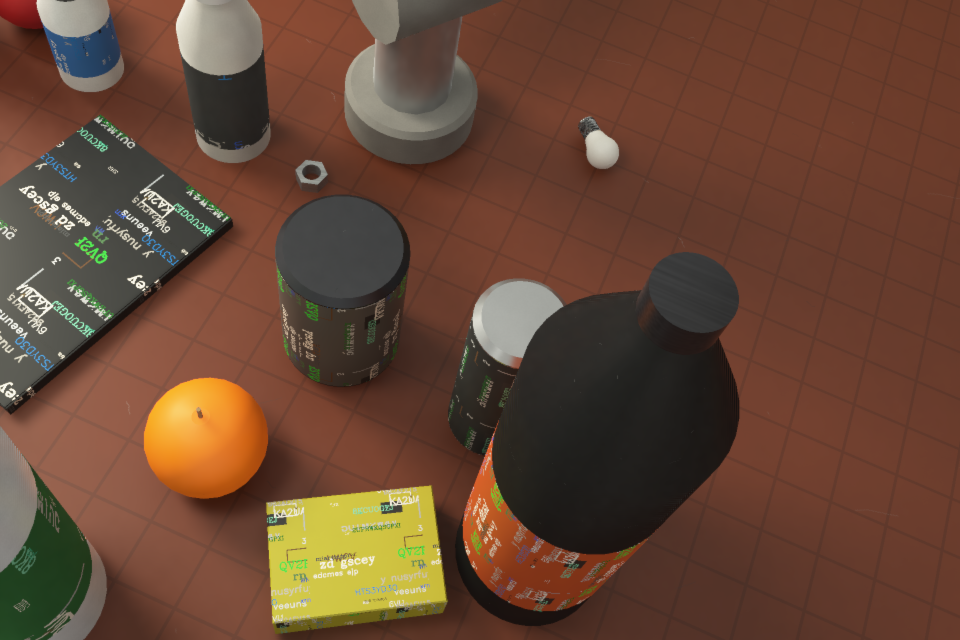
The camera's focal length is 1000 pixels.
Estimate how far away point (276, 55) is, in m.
0.748
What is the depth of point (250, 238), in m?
0.671
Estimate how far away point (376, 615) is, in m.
0.550
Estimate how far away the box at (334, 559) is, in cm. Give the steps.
Physical span ≈ 9.3 cm
Endpoints: (270, 568), (439, 547)
Apparent span = √((439 − 270)² + (568 − 547)²) = 170 px
Distance = focal length × physical span / apparent span = 1000 × 9.3 / 170 = 54.7 cm
